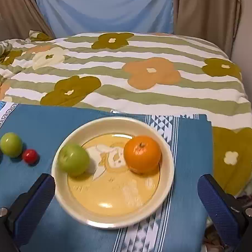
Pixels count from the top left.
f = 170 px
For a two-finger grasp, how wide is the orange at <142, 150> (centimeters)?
6.0
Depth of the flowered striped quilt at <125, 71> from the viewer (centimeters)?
79.6
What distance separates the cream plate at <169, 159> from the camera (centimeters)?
25.6
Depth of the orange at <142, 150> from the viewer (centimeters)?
25.0
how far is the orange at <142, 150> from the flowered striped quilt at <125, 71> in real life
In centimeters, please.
62.7
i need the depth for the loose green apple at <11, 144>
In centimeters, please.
29.1
